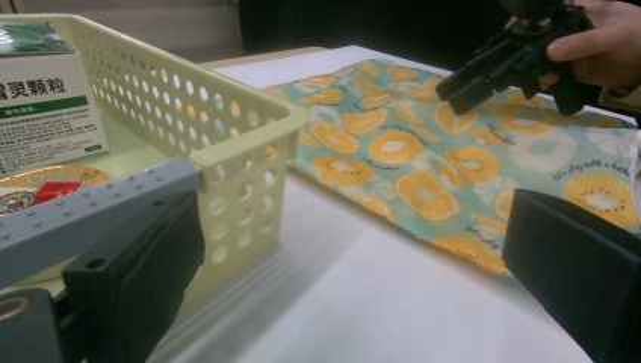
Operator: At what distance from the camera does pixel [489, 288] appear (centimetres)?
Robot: 18.4
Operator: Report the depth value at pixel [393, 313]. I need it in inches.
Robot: 6.5
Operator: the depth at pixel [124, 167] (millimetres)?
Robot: 244
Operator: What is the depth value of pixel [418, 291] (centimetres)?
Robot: 17.8
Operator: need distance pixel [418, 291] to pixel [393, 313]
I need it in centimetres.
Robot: 2.2
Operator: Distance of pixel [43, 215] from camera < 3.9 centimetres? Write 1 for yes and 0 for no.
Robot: 0
